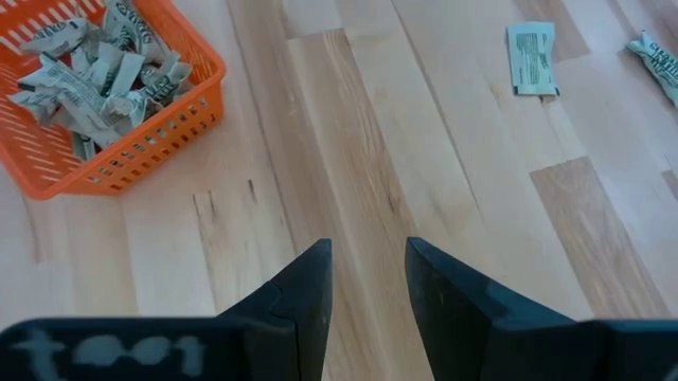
Prompt: Shift needed to aim at the packet at (x=531, y=35), excluding any forward motion, in inches? Format: JSON Count left and up as positive.
Response: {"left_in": -5, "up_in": 3}

Prompt: Report fingertip-to-orange bin at (x=48, y=170) range. Give it in inches. Format: JSON
Response: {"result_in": 7}

Prompt: Ignoring left-right and up-down, how far ahead of the fingers along the gripper's pointing direction is the packet at (x=531, y=35), in inches? Format: JSON
Response: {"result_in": 7}

